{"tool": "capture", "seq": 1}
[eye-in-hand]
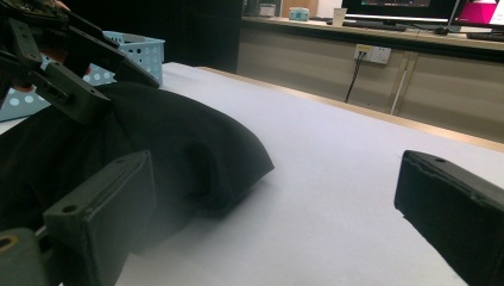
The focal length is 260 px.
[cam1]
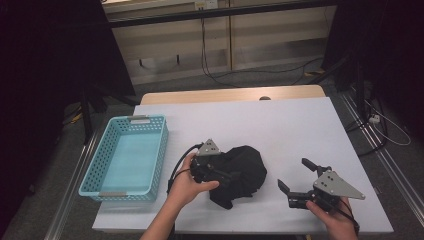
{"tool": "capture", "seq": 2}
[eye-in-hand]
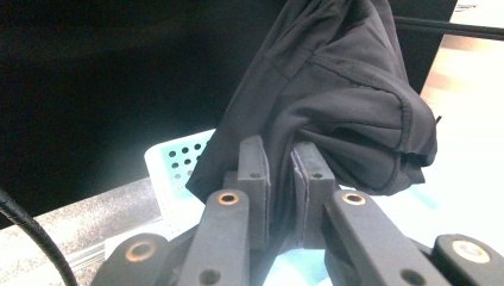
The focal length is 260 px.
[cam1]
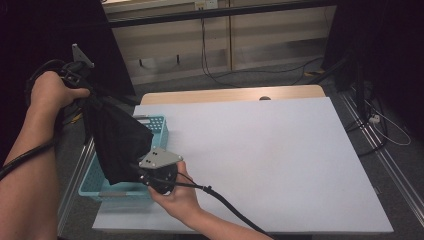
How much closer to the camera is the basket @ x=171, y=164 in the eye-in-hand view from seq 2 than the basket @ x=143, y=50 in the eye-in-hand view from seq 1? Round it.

13 cm.

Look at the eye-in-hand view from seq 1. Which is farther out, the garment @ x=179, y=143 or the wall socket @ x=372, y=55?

The wall socket.

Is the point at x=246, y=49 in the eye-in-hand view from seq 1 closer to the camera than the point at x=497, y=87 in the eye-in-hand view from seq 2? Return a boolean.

False

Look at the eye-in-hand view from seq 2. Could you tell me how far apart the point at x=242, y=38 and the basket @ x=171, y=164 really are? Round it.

83 cm.

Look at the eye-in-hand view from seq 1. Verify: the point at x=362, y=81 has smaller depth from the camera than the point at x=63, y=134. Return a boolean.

False

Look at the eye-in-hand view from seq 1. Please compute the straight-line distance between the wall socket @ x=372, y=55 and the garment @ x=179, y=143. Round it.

141 cm.

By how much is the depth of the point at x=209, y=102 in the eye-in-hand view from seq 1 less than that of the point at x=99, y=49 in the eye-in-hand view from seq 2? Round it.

40 cm.

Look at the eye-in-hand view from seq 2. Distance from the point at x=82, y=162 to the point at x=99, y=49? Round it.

46 cm.

